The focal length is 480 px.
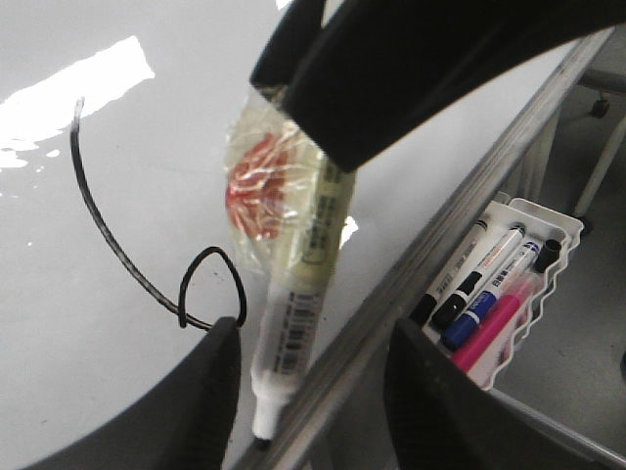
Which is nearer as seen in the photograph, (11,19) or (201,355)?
(201,355)

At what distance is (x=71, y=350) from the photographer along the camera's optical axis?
168mm

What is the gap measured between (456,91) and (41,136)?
161 mm

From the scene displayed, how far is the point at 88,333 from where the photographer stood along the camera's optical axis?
17.2 cm

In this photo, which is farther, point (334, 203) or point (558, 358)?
point (558, 358)

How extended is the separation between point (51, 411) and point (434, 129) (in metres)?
0.24

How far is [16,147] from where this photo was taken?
7.14 inches

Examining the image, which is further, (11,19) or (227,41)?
(227,41)

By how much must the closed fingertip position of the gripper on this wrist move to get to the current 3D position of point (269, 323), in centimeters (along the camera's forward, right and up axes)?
(0.3, -1.1, 0.6)

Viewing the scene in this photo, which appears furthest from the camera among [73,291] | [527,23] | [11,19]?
[11,19]

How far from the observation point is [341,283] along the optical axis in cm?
23.0

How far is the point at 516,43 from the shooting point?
0.292 feet

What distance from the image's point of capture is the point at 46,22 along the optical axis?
0.20 metres

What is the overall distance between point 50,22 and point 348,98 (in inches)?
6.54

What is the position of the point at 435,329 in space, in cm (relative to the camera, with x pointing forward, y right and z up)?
(42.2, 10.7, -9.9)

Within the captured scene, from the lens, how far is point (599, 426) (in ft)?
3.62

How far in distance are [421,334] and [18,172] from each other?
157 mm

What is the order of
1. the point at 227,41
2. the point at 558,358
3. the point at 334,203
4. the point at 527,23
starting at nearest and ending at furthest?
the point at 527,23, the point at 334,203, the point at 227,41, the point at 558,358

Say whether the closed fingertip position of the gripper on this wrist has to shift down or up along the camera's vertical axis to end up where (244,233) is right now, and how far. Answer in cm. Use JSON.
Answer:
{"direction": "up", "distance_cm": 2.8}

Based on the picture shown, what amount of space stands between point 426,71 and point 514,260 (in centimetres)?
41.2

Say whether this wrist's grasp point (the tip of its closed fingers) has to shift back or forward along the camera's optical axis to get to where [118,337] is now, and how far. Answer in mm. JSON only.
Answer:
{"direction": "forward", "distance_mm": 60}

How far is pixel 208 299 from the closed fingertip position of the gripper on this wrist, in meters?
0.09

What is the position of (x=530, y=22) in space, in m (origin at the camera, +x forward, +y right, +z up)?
(0.087, 0.039, 0.034)

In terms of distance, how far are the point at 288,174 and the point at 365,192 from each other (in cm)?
14.7

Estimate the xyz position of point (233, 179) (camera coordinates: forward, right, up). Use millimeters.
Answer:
(122, -20, 9)

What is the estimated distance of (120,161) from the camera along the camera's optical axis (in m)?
0.20

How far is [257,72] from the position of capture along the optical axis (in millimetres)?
110
